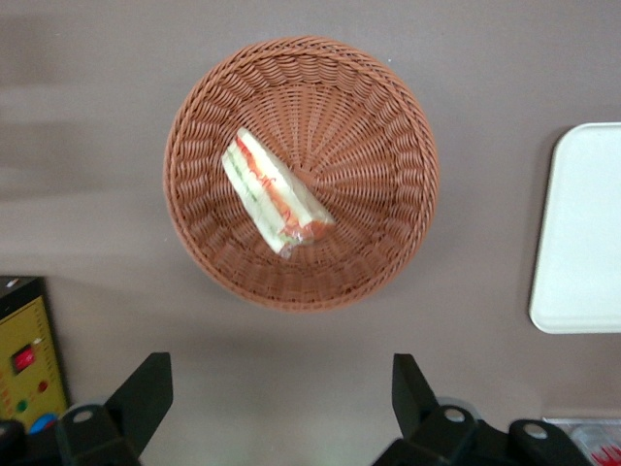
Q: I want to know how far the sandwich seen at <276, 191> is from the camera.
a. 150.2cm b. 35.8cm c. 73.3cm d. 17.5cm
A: b
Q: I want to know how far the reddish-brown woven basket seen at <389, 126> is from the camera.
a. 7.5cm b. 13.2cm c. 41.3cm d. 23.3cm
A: c
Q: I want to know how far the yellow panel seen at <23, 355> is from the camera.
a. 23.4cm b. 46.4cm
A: b
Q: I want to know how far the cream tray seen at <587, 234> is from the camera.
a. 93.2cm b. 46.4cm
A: b
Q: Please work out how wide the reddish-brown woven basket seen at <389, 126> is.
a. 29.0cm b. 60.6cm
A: a
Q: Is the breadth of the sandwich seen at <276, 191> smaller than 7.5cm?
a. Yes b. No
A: a
